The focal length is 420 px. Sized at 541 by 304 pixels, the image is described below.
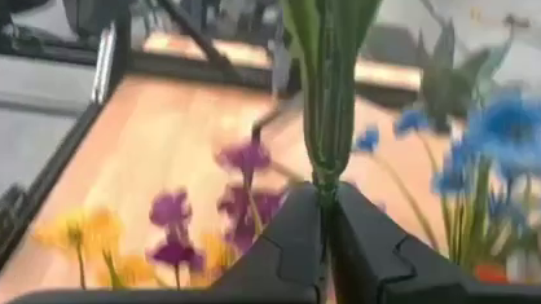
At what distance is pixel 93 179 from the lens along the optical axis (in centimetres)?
60.3

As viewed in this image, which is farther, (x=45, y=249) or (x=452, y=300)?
(x=45, y=249)

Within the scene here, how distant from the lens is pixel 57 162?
615mm

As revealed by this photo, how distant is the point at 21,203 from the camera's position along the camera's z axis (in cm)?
52.9

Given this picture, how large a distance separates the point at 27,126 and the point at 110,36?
1.356 m

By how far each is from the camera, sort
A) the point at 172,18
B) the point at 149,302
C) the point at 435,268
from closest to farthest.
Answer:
1. the point at 149,302
2. the point at 435,268
3. the point at 172,18

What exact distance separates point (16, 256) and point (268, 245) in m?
0.528

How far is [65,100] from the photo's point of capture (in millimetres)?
2024

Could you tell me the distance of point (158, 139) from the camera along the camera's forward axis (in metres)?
0.686

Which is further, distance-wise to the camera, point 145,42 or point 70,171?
point 145,42

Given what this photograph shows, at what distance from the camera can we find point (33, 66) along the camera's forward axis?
220.2cm

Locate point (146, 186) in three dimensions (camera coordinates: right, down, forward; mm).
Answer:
(-175, 49, 605)

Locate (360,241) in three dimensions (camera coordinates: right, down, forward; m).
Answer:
(0.016, 0.015, 0.073)

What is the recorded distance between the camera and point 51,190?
578 millimetres

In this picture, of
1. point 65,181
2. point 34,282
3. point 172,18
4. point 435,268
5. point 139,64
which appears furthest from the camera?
point 139,64

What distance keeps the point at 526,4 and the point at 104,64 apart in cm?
416.9

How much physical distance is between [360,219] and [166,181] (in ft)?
1.847

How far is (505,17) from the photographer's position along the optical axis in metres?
3.519

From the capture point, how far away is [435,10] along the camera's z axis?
344.6 cm

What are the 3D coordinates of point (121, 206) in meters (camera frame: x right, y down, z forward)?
(-0.200, 0.072, 0.572)

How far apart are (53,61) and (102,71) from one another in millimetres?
144

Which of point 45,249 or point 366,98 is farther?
point 366,98

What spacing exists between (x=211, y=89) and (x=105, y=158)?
0.848ft
